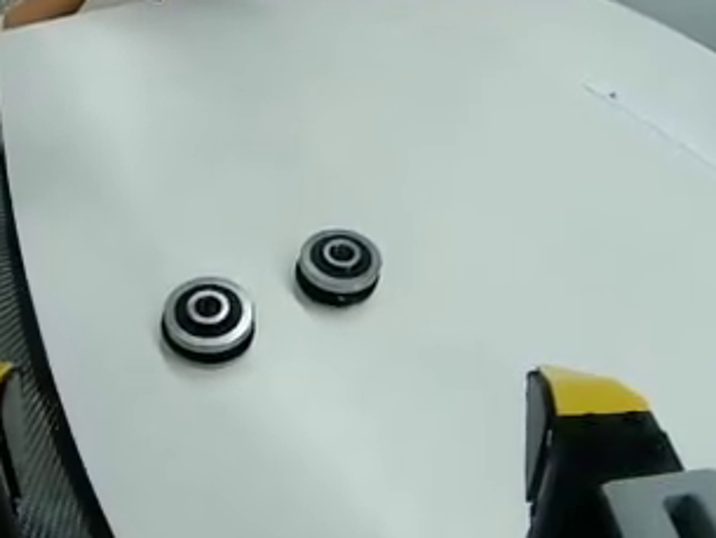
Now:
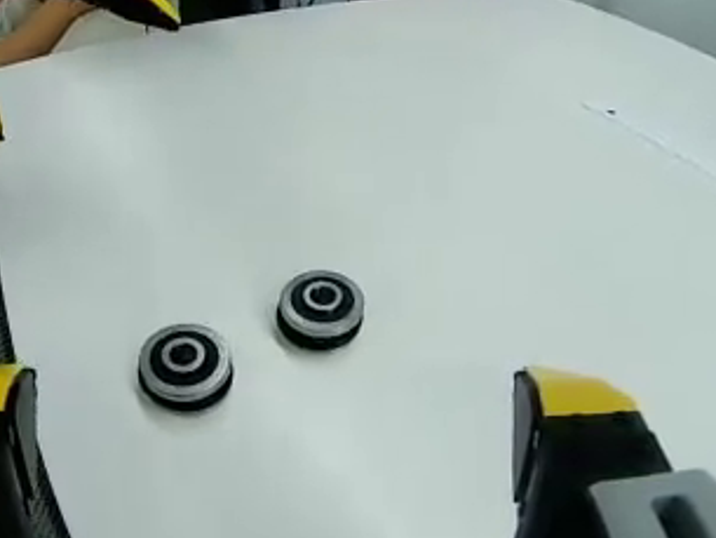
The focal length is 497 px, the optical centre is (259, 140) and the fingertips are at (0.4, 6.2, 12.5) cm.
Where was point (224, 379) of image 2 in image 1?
[247, 332]
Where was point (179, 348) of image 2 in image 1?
[204, 301]
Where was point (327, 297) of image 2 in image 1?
[346, 254]
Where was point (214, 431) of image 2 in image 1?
[236, 384]
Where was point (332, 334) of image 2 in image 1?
[350, 290]
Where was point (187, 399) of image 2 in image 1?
[211, 350]
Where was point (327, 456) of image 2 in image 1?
[346, 410]
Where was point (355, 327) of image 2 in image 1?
[372, 285]
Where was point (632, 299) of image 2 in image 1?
[632, 281]
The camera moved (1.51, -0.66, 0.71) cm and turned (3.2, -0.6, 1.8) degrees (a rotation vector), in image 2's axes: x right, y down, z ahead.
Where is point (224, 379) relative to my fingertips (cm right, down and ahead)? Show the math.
Same point in image 1: (247, 332)
Lens distortion: too large to triangulate
Estimated depth ≈ 19.6 cm
Right of the camera ≈ -1.5 cm
Down from the camera ≈ 10.3 cm
Offset = (right, down, depth) - fingertips = (-1.5, 10.3, 19.6) - (0.4, 6.2, 12.5) = (-1.9, 4.1, 7.1) cm
Between the fingers? no
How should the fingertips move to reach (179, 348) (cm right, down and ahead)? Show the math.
Same point in image 1: (204, 301)
Lens distortion: too large to triangulate
Estimated depth ≈ 20.7 cm
Right of the camera ≈ -3.6 cm
Down from the camera ≈ 9.3 cm
Offset = (right, down, depth) - fingertips = (-3.6, 9.3, 20.7) - (0.4, 6.2, 12.5) = (-4.0, 3.1, 8.2) cm
Between the fingers? no
